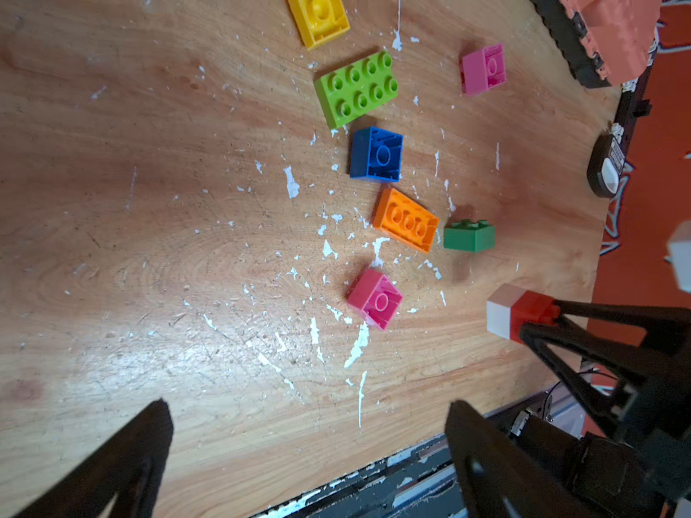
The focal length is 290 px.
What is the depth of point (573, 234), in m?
0.445
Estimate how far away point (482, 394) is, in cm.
36.3
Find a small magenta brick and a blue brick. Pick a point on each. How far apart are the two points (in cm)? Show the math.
Small magenta brick: pixel (375, 297), depth ≈ 22.0 cm
Blue brick: pixel (378, 144), depth ≈ 21.6 cm
Offset in the image plane ≈ 10.7 cm
Depth offset = 22.0 − 21.6 = 0.4 cm
Distance = √(offset in the image plane² + depth offset²) = √(10.7² + 0.4²) = 10.7 cm
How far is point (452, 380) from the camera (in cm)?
32.5
